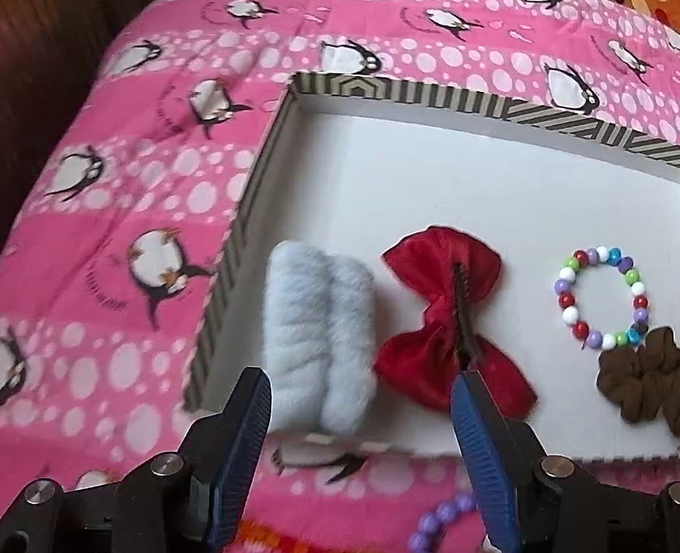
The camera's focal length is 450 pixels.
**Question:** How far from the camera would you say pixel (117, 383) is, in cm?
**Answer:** It's roughly 20.2 cm from the lens.

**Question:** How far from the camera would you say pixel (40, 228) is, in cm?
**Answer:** It's roughly 24.2 cm from the lens.

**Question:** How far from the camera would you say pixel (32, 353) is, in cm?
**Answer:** It's roughly 20.4 cm from the lens.

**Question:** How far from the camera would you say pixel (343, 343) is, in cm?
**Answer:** It's roughly 17.8 cm from the lens.

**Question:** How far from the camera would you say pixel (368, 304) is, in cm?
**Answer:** It's roughly 19.4 cm from the lens.

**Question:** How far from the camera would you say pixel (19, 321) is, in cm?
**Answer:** It's roughly 21.2 cm from the lens.

